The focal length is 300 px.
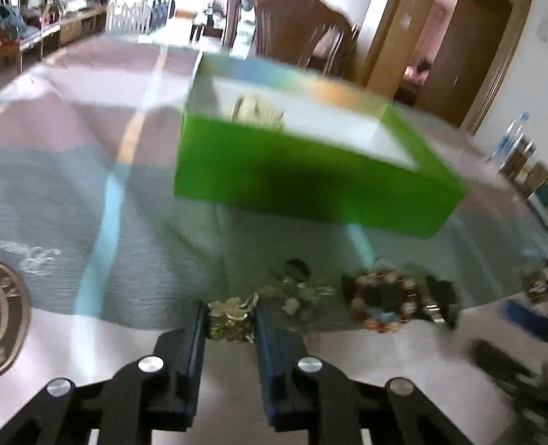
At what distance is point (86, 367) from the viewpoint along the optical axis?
116mm

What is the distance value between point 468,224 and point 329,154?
307mm

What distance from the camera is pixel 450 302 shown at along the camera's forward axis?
203 millimetres

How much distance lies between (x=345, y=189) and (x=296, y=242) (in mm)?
57

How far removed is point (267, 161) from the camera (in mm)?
210

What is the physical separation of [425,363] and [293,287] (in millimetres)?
120

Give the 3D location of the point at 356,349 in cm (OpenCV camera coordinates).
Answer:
(5.6, 8.1, 18.0)

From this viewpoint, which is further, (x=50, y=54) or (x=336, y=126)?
(x=50, y=54)

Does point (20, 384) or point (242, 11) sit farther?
point (242, 11)

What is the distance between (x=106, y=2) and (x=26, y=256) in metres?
5.676

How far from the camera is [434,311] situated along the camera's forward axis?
198mm

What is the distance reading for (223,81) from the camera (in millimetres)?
345

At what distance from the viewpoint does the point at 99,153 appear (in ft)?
0.763

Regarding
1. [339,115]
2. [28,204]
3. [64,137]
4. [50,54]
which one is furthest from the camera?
[50,54]

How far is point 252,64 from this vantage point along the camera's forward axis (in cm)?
34.0

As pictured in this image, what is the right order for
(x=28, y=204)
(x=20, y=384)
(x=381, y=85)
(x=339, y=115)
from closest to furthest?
(x=20, y=384) < (x=28, y=204) < (x=339, y=115) < (x=381, y=85)

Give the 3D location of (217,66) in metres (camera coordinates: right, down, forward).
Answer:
(-0.063, -0.193, 0.334)

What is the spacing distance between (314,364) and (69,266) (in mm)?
153

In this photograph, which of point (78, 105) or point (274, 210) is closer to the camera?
point (274, 210)

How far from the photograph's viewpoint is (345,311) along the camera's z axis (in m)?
0.200

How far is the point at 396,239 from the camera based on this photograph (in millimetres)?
283

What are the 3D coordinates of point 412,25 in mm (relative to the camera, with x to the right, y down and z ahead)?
(1113, -1470, 1769)

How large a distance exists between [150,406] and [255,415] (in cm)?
9.0
